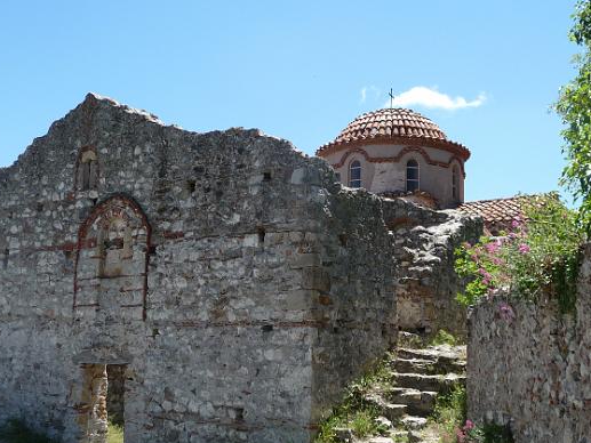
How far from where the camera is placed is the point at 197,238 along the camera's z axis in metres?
11.5

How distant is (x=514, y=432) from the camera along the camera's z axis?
7.13 m

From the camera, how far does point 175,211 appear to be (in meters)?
11.9

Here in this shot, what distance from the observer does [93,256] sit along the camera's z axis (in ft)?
41.8

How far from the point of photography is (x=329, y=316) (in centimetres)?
1059

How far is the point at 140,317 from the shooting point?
1189cm

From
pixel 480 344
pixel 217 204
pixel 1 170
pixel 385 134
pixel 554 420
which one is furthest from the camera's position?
pixel 385 134

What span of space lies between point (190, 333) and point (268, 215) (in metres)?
2.31

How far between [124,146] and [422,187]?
1009 cm

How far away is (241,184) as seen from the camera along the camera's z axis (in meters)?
11.2

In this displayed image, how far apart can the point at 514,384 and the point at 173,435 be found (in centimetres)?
602

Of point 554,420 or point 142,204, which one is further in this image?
point 142,204

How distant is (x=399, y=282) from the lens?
45.2 ft

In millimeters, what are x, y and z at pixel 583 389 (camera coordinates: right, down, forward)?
(2157, 1264, 5298)

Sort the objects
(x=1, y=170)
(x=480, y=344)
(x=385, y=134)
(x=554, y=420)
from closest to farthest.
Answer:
(x=554, y=420) → (x=480, y=344) → (x=1, y=170) → (x=385, y=134)

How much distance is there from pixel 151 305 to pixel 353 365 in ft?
11.5

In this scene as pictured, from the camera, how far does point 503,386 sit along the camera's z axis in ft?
25.1

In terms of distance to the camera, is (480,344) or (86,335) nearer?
(480,344)

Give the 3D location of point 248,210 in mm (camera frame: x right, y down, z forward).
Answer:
(-729, -166, 11060)

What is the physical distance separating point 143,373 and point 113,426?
521 cm

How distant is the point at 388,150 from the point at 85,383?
11.2 m

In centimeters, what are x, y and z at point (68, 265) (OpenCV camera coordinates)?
(-419, 81, 1308)

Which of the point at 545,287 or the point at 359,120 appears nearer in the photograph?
the point at 545,287
